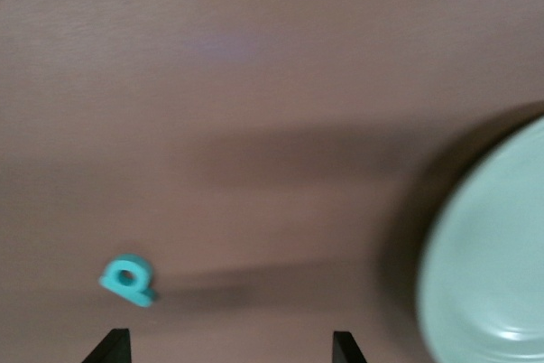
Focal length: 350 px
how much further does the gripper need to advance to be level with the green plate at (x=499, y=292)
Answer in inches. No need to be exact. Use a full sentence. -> The approach depth from the fingertips to the green plate at (x=499, y=292) is about 2 in.
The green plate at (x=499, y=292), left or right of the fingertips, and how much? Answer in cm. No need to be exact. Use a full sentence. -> The side-to-side move that centers the gripper on the green plate at (x=499, y=292) is 16 cm right.
